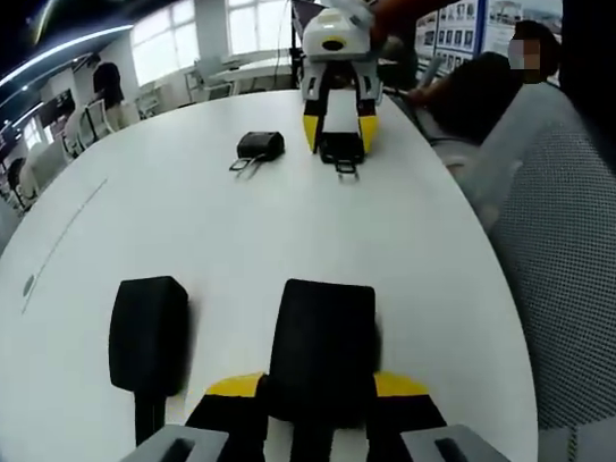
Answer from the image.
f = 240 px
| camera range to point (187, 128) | 43.8 cm. |
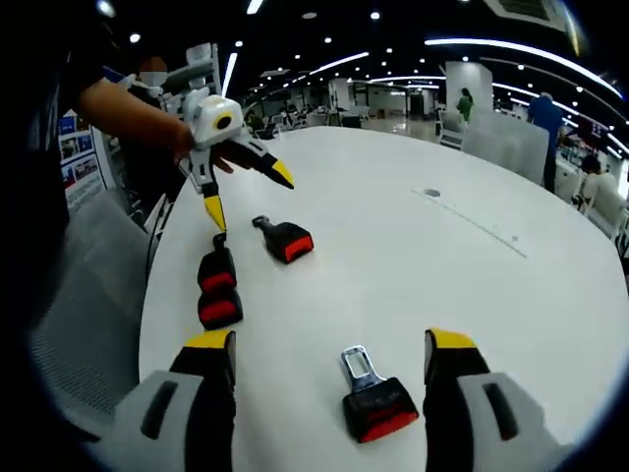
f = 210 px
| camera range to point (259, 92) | 499.8 cm. |
